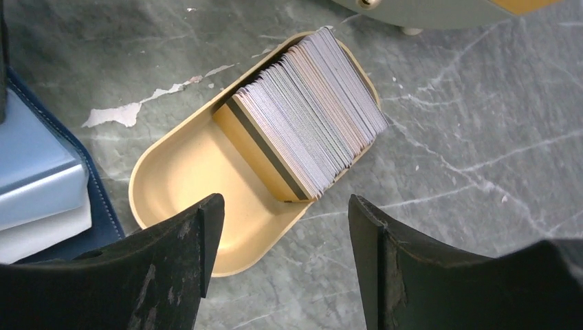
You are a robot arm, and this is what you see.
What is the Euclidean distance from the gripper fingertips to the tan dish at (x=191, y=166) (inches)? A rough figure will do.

I estimate 4 in.

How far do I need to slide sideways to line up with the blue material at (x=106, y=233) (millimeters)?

120 mm left, approximately.

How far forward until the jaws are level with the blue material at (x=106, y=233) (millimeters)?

Roughly 8 mm.

